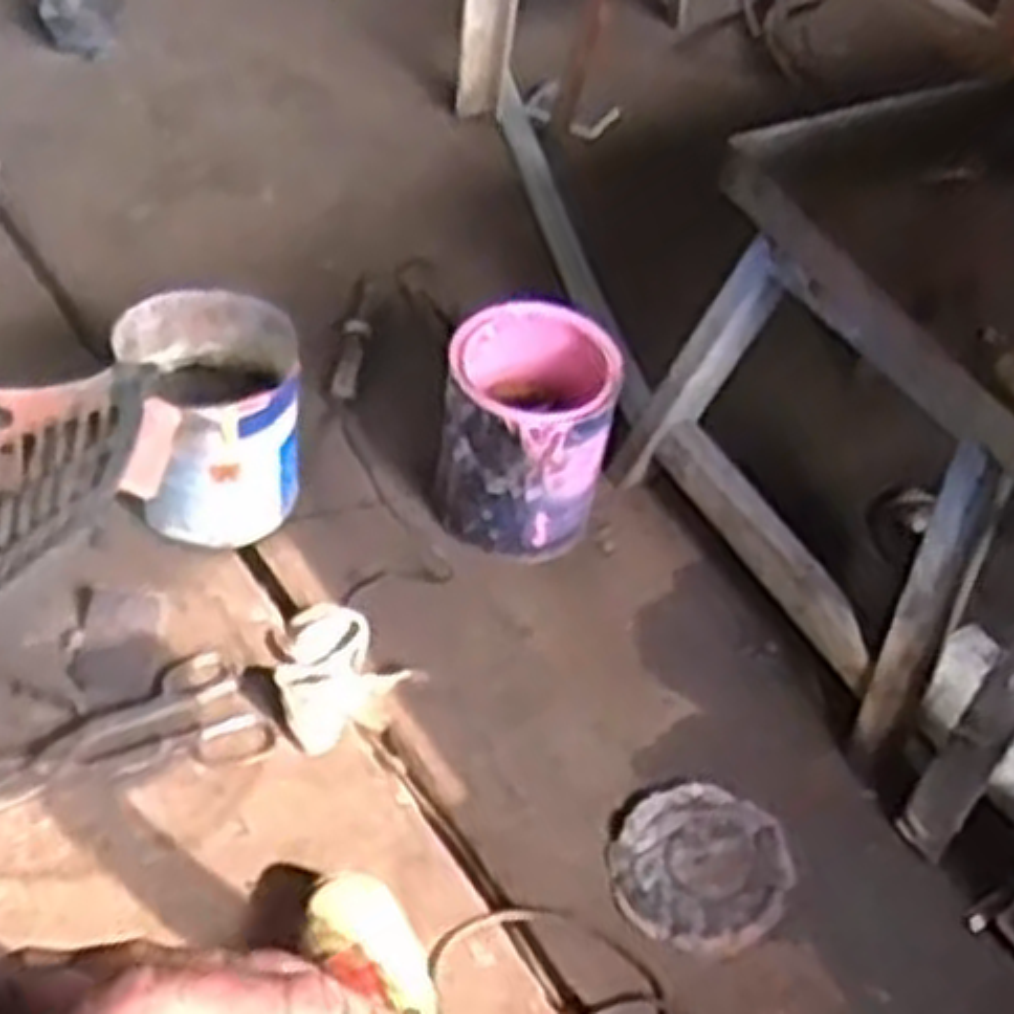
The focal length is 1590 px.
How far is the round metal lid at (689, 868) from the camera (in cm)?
135.4
